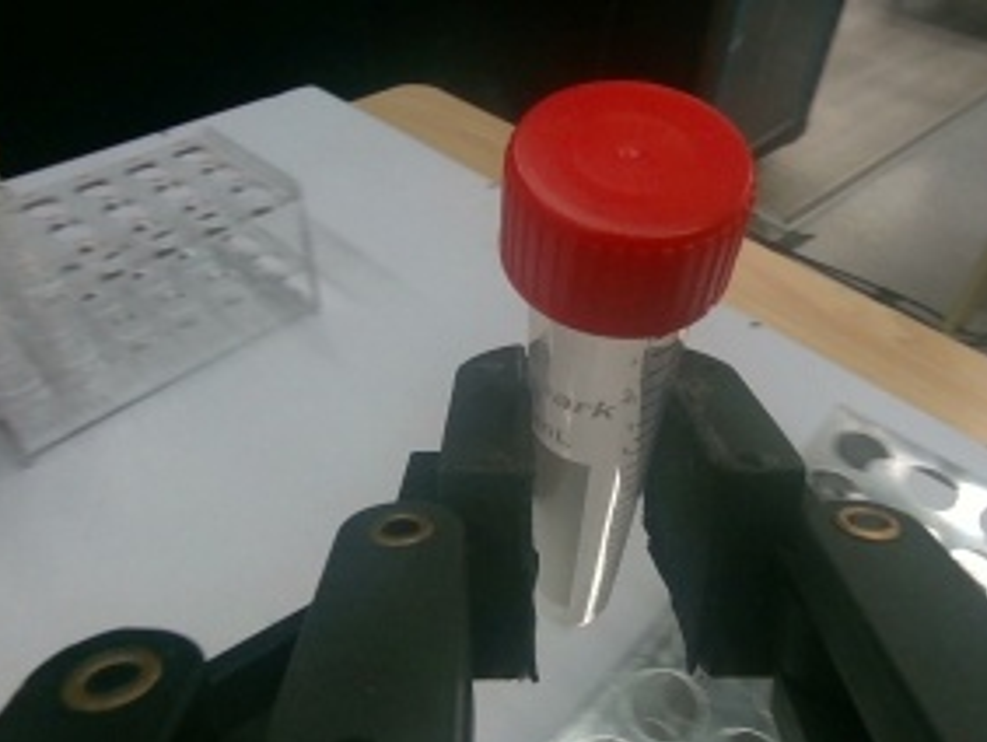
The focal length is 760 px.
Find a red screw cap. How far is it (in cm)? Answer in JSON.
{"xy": [631, 187], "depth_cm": 5.2}
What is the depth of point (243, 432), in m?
0.336
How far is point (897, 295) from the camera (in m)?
1.631
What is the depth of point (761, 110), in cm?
172.8
